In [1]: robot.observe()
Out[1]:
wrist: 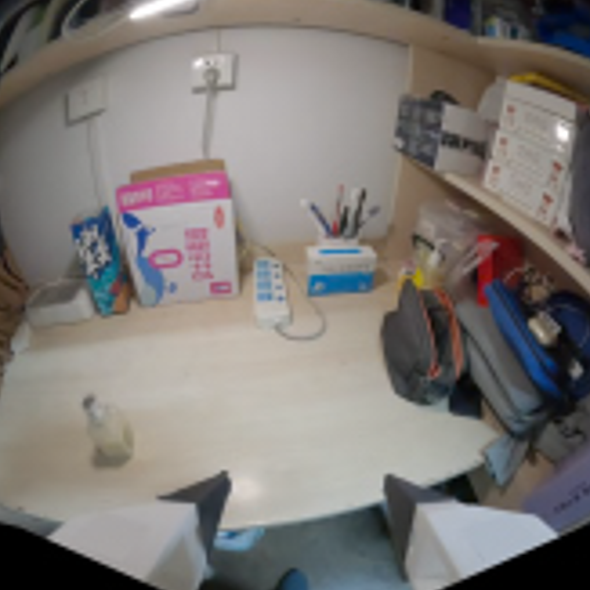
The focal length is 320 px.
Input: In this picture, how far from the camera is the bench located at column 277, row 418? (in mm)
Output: 442 mm.
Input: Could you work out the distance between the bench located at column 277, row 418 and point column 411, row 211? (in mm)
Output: It comes to 593 mm.
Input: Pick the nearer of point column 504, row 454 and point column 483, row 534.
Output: I'd say point column 483, row 534.
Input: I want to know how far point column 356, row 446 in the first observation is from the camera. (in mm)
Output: Its depth is about 405 mm.
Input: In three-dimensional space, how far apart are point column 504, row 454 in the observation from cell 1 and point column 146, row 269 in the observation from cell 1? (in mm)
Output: Roughly 732 mm in a straight line.
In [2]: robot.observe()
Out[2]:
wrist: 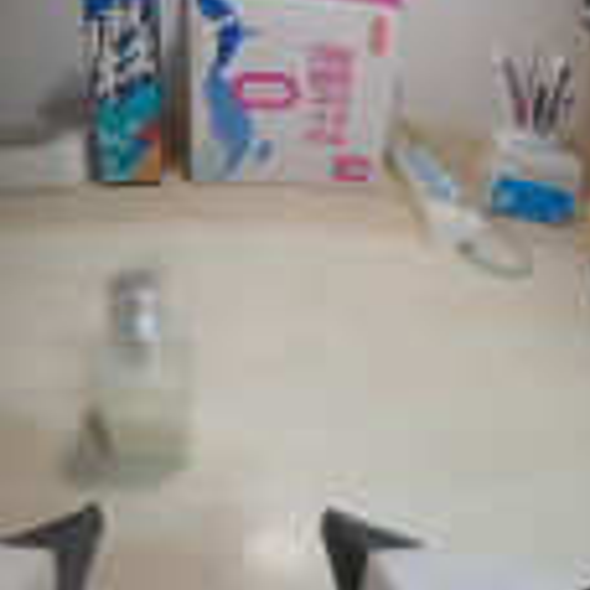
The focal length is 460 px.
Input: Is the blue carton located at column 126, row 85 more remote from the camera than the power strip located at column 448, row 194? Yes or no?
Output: no
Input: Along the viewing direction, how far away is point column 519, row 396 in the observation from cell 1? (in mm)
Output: 357 mm from the camera.
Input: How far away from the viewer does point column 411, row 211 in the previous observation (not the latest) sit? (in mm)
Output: It's about 747 mm away.
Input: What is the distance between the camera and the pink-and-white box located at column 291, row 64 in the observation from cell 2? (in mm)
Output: Around 423 mm.
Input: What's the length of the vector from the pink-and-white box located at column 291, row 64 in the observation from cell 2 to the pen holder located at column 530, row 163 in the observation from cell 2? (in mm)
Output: Close to 313 mm.
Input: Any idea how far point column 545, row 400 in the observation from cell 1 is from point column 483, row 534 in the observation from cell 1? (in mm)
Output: Somewhere around 447 mm.
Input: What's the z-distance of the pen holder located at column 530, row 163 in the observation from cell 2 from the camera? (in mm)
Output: Close to 493 mm.
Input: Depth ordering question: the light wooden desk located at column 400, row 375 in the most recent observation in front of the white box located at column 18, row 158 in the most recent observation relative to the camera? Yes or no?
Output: yes
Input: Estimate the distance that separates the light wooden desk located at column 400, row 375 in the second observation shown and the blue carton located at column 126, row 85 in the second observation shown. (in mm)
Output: Looks like 378 mm.
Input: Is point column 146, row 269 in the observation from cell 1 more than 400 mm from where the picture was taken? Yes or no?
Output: yes
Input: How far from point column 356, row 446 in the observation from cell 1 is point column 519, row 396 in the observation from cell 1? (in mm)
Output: Roughly 257 mm in a straight line.
